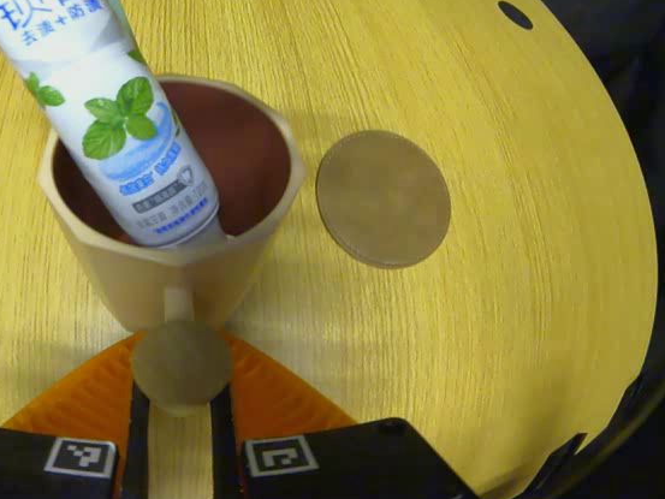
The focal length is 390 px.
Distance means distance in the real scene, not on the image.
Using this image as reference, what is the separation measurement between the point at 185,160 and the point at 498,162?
0.271 metres

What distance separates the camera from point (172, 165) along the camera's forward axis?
9.7cm

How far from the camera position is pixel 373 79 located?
0.874 ft

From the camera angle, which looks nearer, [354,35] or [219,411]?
[219,411]

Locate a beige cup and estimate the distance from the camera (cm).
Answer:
(150, 273), 9.6 cm

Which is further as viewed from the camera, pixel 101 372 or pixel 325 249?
pixel 325 249

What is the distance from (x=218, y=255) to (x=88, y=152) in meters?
0.047

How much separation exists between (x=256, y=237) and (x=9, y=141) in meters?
0.204

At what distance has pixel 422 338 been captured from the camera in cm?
24.5

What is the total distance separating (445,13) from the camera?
12.70 inches

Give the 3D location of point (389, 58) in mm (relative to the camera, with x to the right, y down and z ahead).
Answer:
(58, -167, 277)

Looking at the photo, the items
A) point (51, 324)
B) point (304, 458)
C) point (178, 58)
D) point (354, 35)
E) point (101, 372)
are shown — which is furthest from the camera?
point (354, 35)

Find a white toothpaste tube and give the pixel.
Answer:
(54, 33)

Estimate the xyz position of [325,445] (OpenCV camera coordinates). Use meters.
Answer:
(0.004, 0.055, 0.085)

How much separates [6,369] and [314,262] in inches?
7.73

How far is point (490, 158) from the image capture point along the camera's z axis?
0.291 meters

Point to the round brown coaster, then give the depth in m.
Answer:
(383, 197), 0.249 m

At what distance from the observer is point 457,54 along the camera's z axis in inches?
12.14

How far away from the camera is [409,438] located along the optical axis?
8.9cm

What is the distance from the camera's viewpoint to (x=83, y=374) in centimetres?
9.9
